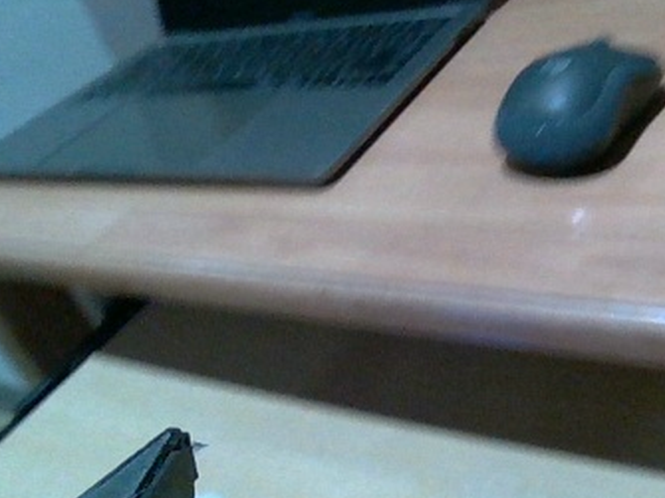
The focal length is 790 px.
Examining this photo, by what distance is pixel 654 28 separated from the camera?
385 mm

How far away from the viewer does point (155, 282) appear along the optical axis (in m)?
0.354

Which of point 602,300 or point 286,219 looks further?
point 286,219

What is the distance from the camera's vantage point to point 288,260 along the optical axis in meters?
0.323

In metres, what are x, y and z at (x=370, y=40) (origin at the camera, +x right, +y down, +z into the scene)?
(0.023, -0.125, 0.480)

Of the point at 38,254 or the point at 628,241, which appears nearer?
the point at 628,241

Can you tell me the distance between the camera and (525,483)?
0.289 metres

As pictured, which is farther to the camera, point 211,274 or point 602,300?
point 211,274

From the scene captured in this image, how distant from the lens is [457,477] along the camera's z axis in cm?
30.3

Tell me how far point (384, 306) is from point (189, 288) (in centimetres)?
9.5

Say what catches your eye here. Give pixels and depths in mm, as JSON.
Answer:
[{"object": "mouse", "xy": [574, 104], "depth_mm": 297}, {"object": "laptop", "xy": [268, 96], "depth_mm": 459}]

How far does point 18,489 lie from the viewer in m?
0.393

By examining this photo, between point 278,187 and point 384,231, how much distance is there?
0.078 metres

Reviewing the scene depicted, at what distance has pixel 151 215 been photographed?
40.1cm

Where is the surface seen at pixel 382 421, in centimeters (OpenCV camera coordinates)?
(2.2, 7.5, 34.3)

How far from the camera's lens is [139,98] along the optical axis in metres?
0.547

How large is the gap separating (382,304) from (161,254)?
0.383 ft

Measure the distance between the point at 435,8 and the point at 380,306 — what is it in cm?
26.7
